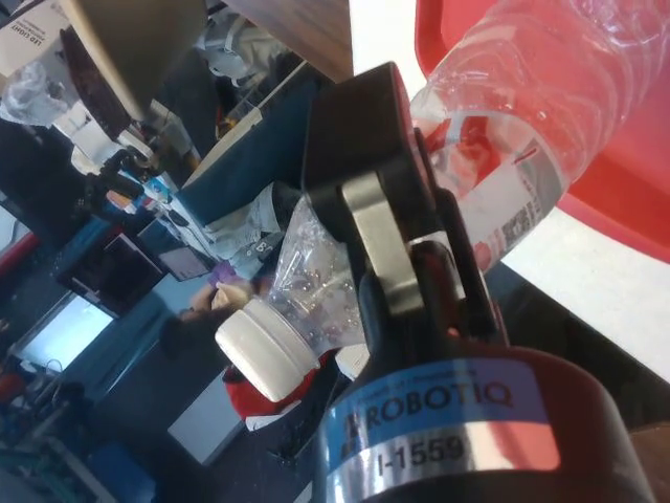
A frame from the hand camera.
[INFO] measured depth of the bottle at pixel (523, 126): 23 centimetres
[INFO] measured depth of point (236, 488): 483 centimetres
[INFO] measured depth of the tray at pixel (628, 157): 37 centimetres
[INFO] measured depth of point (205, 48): 224 centimetres
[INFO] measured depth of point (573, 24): 24 centimetres
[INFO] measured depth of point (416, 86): 48 centimetres
